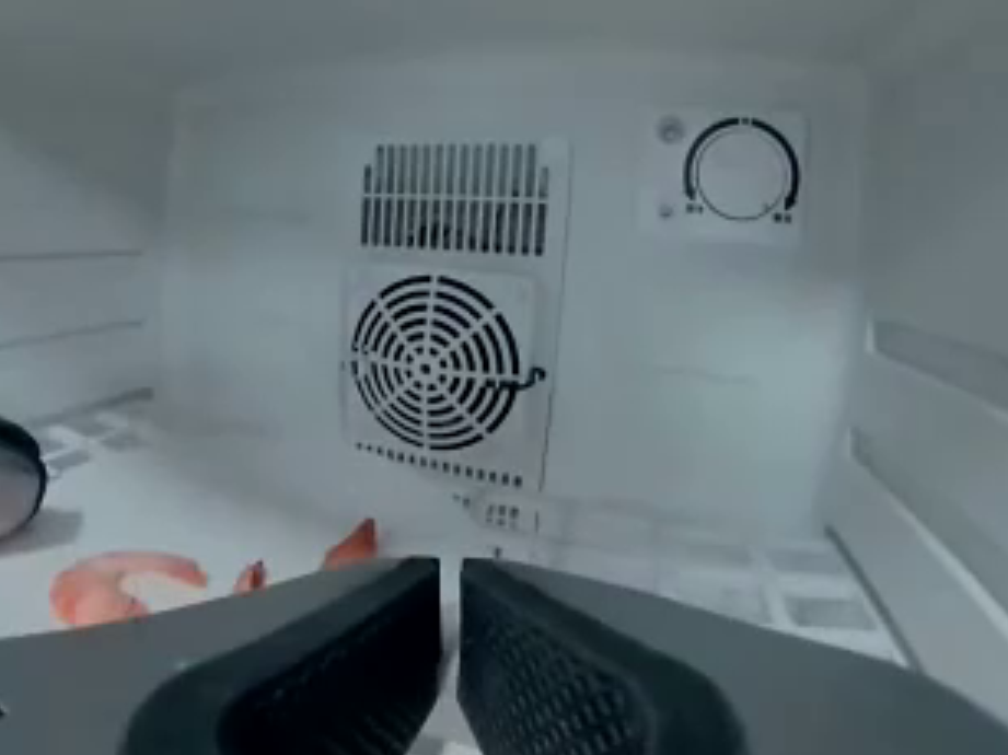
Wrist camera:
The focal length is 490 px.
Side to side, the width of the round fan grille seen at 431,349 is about eight centimetres.
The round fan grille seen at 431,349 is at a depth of twenty-two centimetres.
